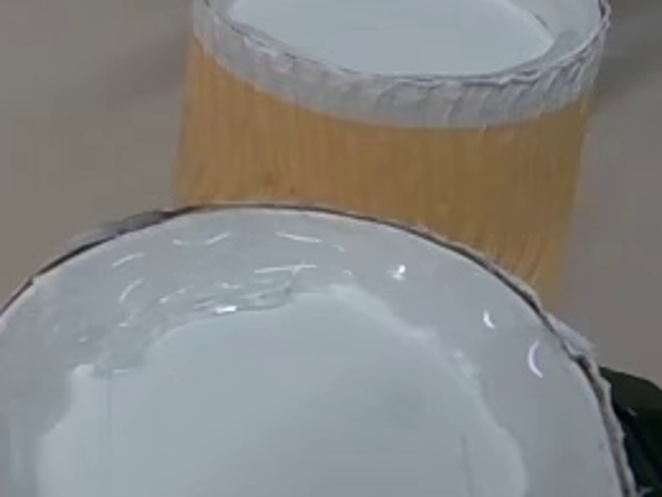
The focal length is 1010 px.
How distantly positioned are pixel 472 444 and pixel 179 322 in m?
0.02

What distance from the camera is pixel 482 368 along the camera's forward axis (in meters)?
0.08

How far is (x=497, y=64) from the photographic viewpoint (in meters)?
0.12

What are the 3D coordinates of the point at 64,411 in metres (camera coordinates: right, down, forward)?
(-0.019, 0.012, 0.070)

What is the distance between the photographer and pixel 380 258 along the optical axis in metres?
0.08

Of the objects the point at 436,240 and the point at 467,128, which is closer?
the point at 436,240

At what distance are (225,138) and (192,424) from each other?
0.06m

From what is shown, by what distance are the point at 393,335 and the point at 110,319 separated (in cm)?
2.2

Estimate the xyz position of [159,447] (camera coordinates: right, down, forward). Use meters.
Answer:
(-0.012, 0.014, 0.070)

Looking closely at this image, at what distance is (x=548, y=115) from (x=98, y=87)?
165 mm

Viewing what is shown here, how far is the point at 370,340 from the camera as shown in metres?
0.08

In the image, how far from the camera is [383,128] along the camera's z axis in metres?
0.12

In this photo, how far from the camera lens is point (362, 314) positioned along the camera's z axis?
80 mm

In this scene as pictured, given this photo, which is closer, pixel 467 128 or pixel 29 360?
pixel 29 360

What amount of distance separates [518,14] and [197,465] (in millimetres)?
81

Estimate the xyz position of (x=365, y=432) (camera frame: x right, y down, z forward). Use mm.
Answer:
(2, 13, 74)

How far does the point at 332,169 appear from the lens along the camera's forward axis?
0.12m

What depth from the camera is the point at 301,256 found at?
0.270 ft

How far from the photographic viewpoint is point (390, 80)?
113mm
